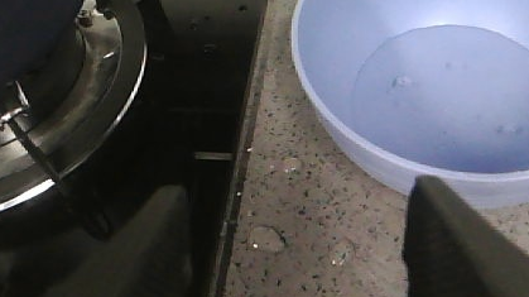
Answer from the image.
Q1. How far ahead of your fingertips is the light blue bowl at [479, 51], counting only the way the gripper faces? Answer in centimetres. Tell me briefly.
A1. 20.8cm ahead.

Q2. What lateral offset separates the light blue bowl from the gripper's fingertips? Answer in centimetres. Tell me briefly.
A2. I'd say 9.7cm right.

